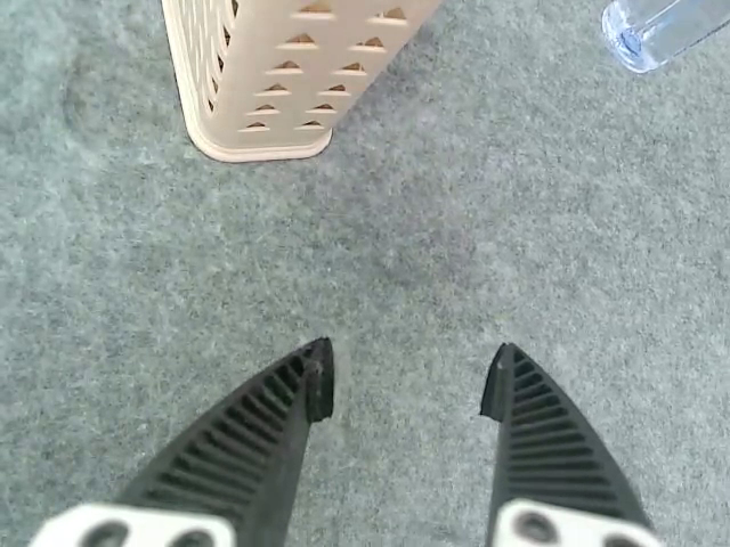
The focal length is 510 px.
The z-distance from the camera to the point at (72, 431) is 19.5 centimeters.
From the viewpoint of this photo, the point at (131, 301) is 21.5 centimeters away.
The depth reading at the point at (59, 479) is 19.0 centimeters.
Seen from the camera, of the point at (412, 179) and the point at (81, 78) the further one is the point at (412, 179).
